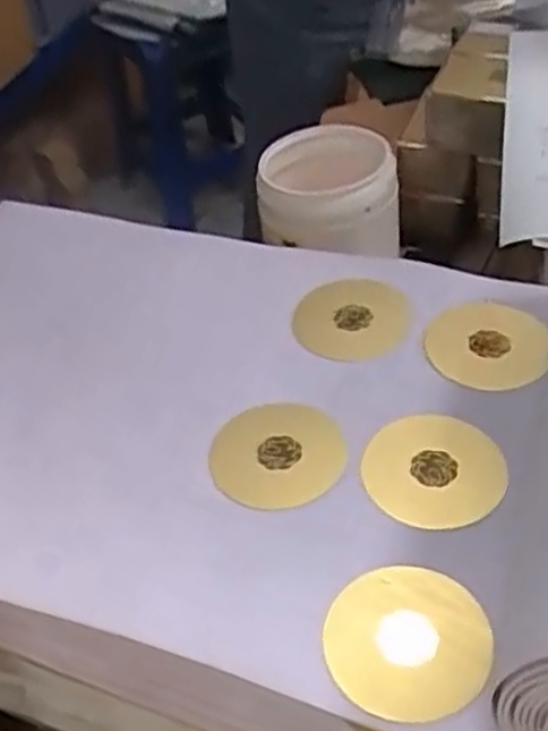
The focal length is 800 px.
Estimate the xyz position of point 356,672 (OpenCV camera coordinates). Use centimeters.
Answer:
(2.9, 11.0, 27.8)

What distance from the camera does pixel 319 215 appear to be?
532mm

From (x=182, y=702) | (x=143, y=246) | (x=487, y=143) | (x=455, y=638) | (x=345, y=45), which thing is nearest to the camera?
(x=455, y=638)

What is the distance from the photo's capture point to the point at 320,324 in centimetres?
41.5

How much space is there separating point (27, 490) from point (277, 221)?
0.888 feet

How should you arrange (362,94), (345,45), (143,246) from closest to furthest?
1. (143,246)
2. (362,94)
3. (345,45)

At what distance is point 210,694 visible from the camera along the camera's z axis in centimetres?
30.0

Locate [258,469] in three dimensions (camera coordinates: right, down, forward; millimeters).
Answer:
(-7, 46, 349)

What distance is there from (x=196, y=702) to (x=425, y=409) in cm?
16.2

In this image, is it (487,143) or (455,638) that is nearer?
(455,638)

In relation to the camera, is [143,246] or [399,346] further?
[143,246]

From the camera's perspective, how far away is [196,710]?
12.34 inches

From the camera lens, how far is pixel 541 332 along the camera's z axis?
38.9cm

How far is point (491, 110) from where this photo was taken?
57.0 cm

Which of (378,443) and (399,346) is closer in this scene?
(378,443)

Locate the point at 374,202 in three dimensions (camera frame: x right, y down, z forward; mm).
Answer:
(67, -107, 551)

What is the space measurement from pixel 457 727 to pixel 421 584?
0.055 m

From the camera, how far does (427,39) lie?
0.826 m

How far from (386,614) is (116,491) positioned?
135 millimetres

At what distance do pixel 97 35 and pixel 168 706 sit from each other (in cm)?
187.6

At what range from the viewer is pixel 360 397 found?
1.221ft

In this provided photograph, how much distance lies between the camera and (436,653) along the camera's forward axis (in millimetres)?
280

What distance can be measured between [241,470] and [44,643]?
0.367 feet
